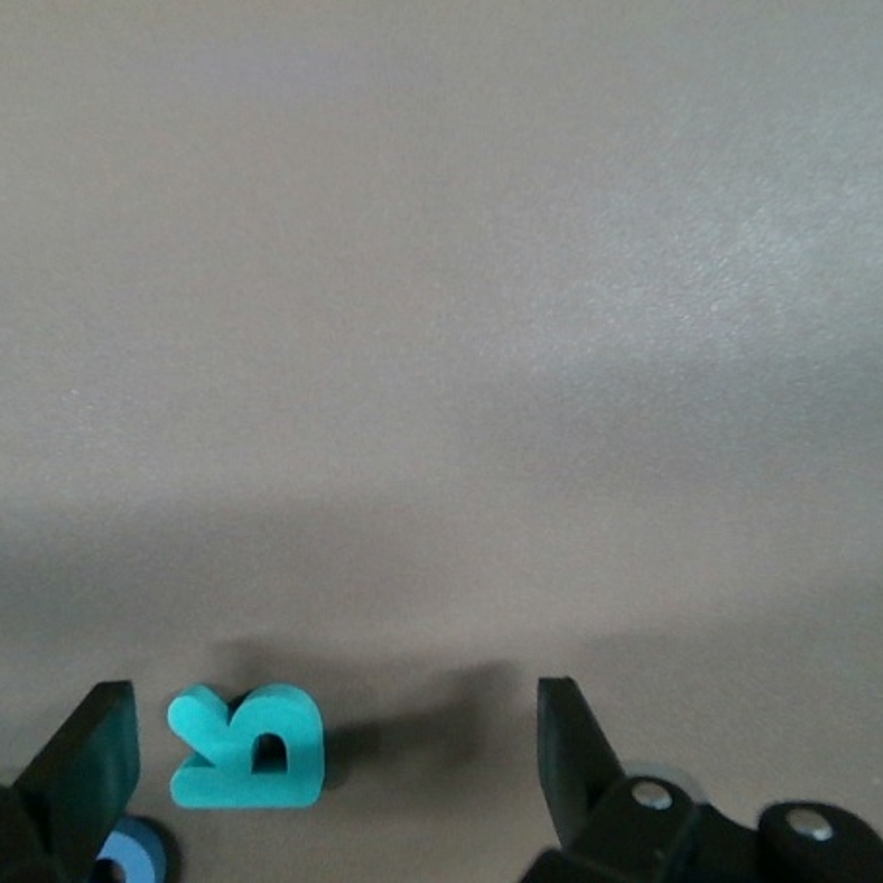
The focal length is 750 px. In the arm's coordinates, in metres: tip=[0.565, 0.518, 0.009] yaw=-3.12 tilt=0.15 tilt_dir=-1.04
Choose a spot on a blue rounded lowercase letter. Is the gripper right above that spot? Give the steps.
Blue rounded lowercase letter: at (138, 854)
Going straight down, the gripper lands at: (343, 679)
Error right in the picture ~ -0.047 m
Error up in the picture ~ -0.037 m
Picture right, in the arm's axes = (cos(yaw), sin(yaw)) = (cos(-3.12), sin(-3.12)) = (-1.000, -0.022)
Picture up, in the arm's axes = (-sin(yaw), cos(yaw)) = (0.022, -1.000)
Move = error right * picture right + error up * picture up = -0.047 * (-1.000, -0.022) + (-0.037) * (0.022, -1.000) = (0.046, 0.038) m
Target = tip + move = (0.565, 0.518) + (0.046, 0.038) = (0.611, 0.556) m
Length of the move = sqrt(0.046**2 + 0.038**2) = 0.060 m
Lined up (within 0.02 m)? 0.060 >= 0.02, so no
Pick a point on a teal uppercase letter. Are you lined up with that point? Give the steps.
Teal uppercase letter: at (248, 746)
Going straight down, the gripper lands at: (343, 679)
Error right in the picture ~ -0.020 m
Error up in the picture ~ -0.012 m
Picture right, in the arm's axes = (cos(yaw), sin(yaw)) = (cos(-3.12), sin(-3.12)) = (-1.000, -0.022)
Picture up, in the arm's axes = (-sin(yaw), cos(yaw)) = (0.022, -1.000)
Move = error right * picture right + error up * picture up = -0.020 * (-1.000, -0.022) + (-0.012) * (0.022, -1.000) = (0.020, 0.012) m
Target = tip + move = (0.565, 0.518) + (0.020, 0.012) = (0.585, 0.530) m
Length of the move = sqrt(0.020**2 + 0.012**2) = 0.023 m
Lined up (within 0.02 m)? 0.023 >= 0.02, so no
